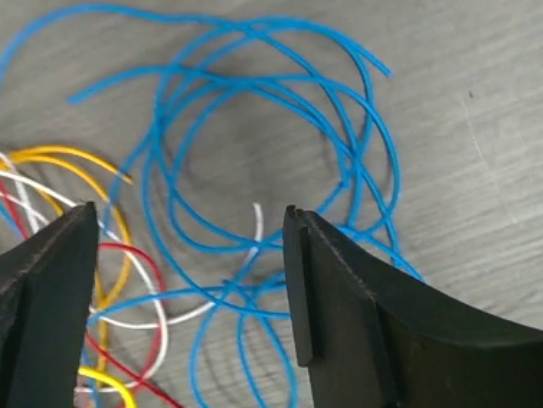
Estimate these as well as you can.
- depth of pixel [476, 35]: 192 mm
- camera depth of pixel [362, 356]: 90 mm
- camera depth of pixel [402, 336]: 75 mm
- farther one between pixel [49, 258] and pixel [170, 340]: Pixel [170, 340]
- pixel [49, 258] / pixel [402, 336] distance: 64 mm
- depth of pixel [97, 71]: 204 mm
